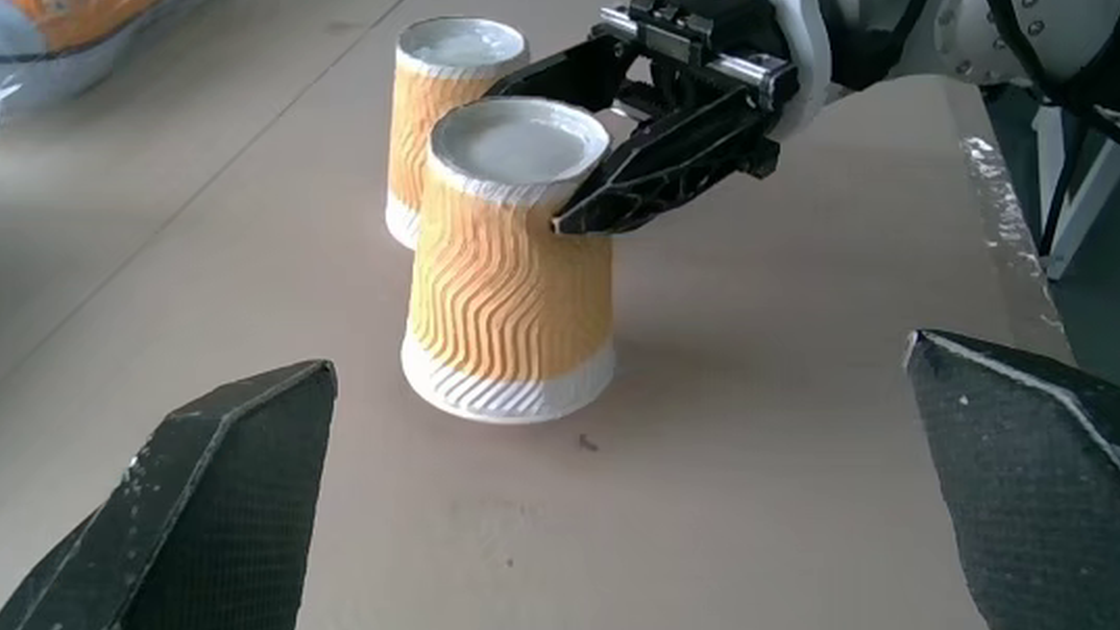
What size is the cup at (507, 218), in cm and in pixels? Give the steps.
Real span: about 10.8 cm
Endpoints: (507, 99), (507, 422)
Apparent span = 422 - 99 = 323 px
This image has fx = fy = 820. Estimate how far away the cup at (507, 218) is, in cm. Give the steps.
Depth = focal length * real span / apparent span = 820 * 10.8 / 323 = 27.4 cm
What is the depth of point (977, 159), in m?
0.436
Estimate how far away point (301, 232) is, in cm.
37.4
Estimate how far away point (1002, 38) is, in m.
0.302
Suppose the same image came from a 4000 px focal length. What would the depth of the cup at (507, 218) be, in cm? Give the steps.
Depth = focal length * real span / apparent span = 4000 * 10.8 / 323 = 133.7 cm
